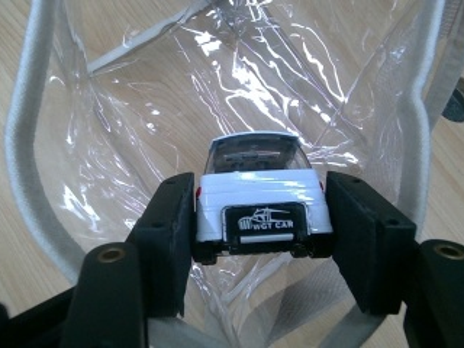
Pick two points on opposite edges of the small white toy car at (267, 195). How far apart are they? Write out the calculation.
Physical size ≈ 3.8 cm
Opposite edges: (195, 200), (322, 192)
Size in the image = √((322 − 195)² + (200 − 192)²) = 127 px
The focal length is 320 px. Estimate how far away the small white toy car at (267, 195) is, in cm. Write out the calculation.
Depth = focal length × physical size / size in the image = 320 × 3.8 / 127 = 9.6 cm
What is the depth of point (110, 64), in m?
0.29
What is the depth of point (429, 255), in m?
0.07
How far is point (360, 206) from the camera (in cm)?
7.9
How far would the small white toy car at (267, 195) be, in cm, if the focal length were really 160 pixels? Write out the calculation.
Depth = focal length × physical size / size in the image = 160 × 3.8 / 127 = 4.8 cm
